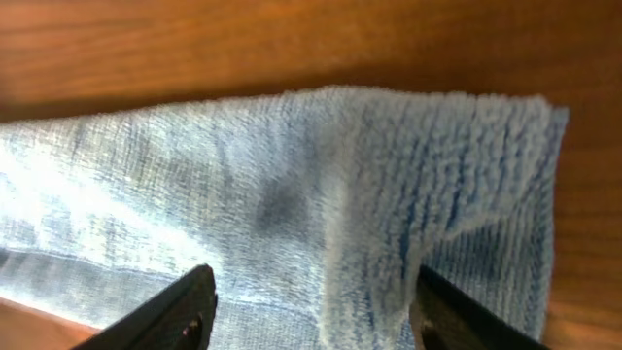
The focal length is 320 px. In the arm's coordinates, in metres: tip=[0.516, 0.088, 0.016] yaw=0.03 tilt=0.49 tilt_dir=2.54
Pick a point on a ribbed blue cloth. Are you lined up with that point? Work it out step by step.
Ribbed blue cloth: pixel (316, 189)
Going straight down, the gripper lands at: (321, 273)
Offset right in the picture ≈ -0.003 m
Offset up in the picture ≈ 0.028 m
Picture right, in the arm's axes = (cos(yaw), sin(yaw)) = (cos(0.03), sin(0.03)) = (1.000, 0.030)
Picture up, in the arm's axes = (-sin(yaw), cos(yaw)) = (-0.030, 1.000)
Move = offset right * picture right + offset up * picture up = -0.003 * (1.000, 0.030) + 0.028 * (-0.030, 1.000) = (-0.004, 0.028) m
Target = tip + move = (0.516, 0.088) + (-0.004, 0.028) = (0.512, 0.116) m
Length of the move = sqrt((-0.004)^2 + 0.028^2) = 0.028 m
Lined up (within 0.02 m)? 0.028 >= 0.02, so no
